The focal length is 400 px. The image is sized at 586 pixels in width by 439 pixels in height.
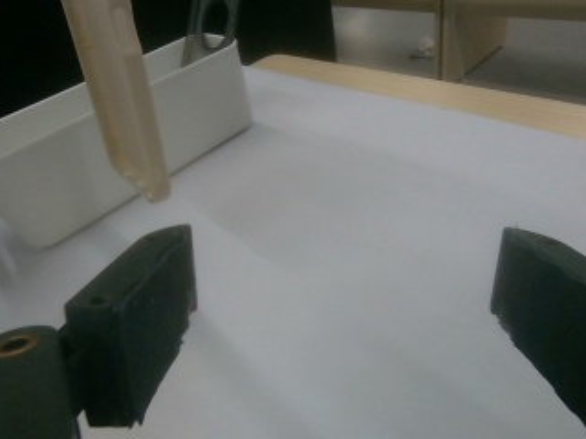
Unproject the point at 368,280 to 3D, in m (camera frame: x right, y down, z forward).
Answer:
(0.052, 0.041, 0.268)

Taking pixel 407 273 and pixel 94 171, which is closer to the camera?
pixel 407 273

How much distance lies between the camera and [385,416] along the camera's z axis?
0.202 meters

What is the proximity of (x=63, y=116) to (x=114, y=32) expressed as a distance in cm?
26.9

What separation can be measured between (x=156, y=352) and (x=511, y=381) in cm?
19.4

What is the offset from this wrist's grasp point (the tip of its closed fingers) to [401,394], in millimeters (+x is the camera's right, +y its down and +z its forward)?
(45, 86, 96)

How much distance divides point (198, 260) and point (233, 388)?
116 millimetres

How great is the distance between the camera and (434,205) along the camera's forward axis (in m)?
0.307

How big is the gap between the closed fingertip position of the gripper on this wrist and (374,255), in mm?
178

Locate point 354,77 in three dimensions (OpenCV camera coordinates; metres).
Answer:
(0.088, -0.203, 0.567)

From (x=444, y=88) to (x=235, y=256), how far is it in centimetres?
34.9

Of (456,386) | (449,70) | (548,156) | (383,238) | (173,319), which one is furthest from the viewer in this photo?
(449,70)

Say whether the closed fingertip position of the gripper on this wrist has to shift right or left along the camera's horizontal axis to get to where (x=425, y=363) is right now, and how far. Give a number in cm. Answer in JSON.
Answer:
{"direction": "right", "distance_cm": 6.1}

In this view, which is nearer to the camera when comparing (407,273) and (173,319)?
(173,319)

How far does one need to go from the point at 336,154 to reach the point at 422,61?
2.024 metres

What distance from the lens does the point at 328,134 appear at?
0.420 metres

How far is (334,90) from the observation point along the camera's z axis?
1.625 ft

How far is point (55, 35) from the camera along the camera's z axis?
2.940ft

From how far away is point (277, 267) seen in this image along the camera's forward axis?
0.967 feet

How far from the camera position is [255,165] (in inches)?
15.89

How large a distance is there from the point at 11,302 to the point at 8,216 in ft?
0.235

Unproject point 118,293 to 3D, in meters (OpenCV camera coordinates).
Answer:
(-0.029, 0.013, 0.068)

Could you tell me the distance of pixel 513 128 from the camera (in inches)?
14.16

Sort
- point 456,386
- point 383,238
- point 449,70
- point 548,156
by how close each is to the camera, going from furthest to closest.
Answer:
point 449,70 → point 548,156 → point 383,238 → point 456,386

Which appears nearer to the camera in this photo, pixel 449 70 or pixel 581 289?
pixel 581 289

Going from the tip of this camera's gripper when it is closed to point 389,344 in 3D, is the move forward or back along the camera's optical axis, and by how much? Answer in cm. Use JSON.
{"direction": "forward", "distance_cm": 11.8}

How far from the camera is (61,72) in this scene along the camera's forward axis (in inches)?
36.54
